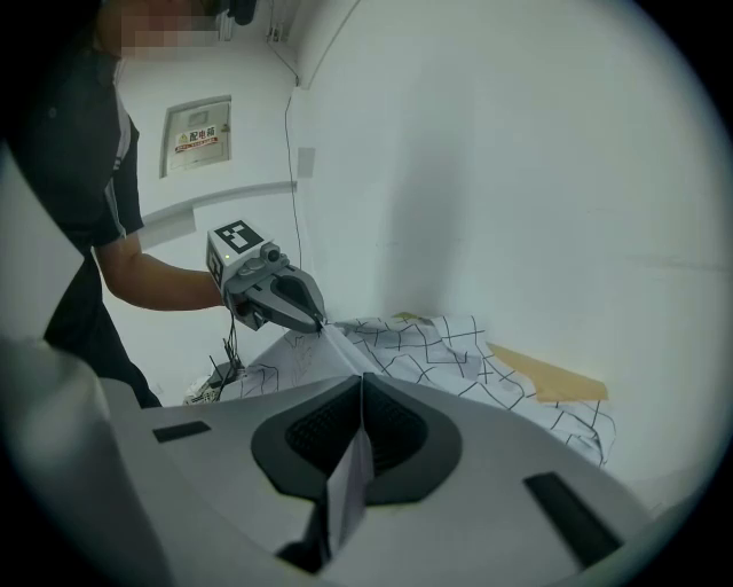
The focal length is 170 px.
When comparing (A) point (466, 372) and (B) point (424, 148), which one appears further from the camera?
(B) point (424, 148)

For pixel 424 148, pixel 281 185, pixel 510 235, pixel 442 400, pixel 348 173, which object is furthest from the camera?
pixel 281 185

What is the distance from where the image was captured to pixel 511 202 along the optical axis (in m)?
0.245

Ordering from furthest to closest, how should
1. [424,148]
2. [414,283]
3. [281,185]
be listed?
1. [281,185]
2. [414,283]
3. [424,148]

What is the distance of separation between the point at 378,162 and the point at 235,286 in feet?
1.818

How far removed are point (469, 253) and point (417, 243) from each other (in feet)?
0.504

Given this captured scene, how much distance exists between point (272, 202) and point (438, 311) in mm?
1137

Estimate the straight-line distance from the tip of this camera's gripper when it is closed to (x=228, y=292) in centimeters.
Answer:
20.1

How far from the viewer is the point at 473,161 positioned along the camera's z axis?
0.897 ft

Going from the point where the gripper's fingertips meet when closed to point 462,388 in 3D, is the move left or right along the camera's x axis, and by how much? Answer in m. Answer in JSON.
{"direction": "right", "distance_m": 0.179}

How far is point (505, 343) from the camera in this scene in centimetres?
31.4

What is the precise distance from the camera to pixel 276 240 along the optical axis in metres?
1.017

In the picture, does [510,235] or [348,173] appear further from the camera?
[348,173]

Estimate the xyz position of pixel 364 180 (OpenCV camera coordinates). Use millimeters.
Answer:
(-3, -411, 567)

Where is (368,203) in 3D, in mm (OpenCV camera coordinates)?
(9, -327, 589)

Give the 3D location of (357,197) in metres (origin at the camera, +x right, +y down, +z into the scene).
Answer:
(-0.030, -0.373, 0.626)

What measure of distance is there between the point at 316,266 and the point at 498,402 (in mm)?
1128

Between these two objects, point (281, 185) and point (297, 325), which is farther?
point (281, 185)

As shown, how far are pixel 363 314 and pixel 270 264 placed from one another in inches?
23.29

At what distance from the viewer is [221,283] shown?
19.6cm

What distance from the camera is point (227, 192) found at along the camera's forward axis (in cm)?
79.0

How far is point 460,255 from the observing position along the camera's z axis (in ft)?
1.208

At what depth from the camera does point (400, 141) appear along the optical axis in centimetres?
39.7

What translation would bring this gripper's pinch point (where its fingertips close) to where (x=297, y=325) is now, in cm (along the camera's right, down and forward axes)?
(-7.8, -1.4, 9.9)

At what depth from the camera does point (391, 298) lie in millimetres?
627

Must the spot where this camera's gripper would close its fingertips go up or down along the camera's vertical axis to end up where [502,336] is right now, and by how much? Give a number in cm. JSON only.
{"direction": "down", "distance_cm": 4.2}

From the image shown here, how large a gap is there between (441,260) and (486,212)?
0.158 meters
